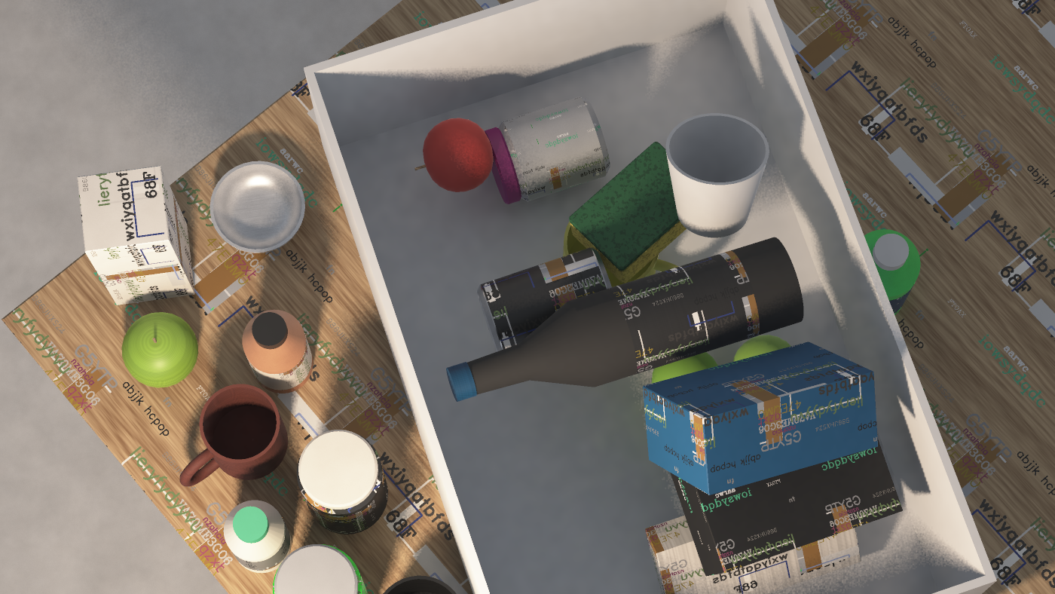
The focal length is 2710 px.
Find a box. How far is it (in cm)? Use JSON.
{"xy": [760, 417], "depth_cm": 218.2}
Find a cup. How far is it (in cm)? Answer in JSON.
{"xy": [715, 172], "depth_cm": 235.2}
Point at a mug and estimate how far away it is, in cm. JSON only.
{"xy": [238, 436], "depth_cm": 245.0}
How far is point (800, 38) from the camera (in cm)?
254.8
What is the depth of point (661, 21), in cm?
248.5
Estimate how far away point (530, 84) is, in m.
2.531
